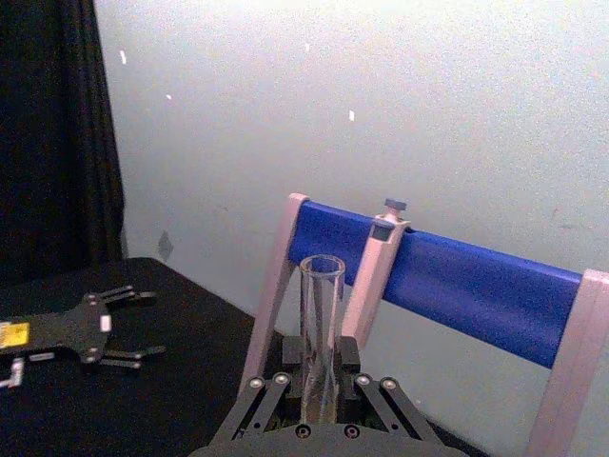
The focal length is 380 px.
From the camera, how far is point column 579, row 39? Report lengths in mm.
313
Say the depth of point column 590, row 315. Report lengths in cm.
23.8
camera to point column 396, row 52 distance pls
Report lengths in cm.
41.7
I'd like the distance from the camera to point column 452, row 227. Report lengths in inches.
16.4
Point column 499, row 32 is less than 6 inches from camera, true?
no
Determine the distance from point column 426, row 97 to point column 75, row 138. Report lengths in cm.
82.6
